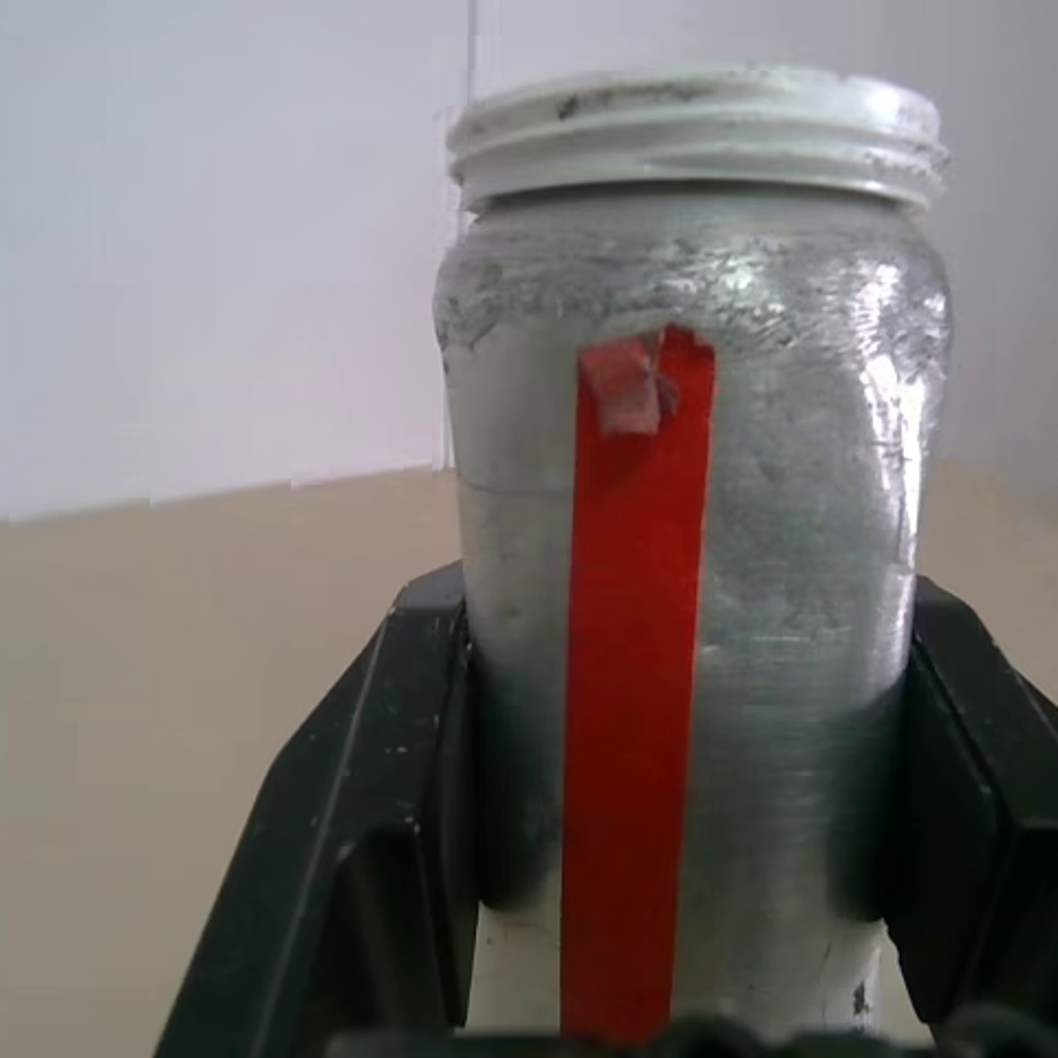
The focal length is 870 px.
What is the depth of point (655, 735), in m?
0.064
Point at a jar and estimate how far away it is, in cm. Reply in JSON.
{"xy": [693, 598], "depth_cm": 6.2}
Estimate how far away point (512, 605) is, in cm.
6.8
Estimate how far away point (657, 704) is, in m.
0.063
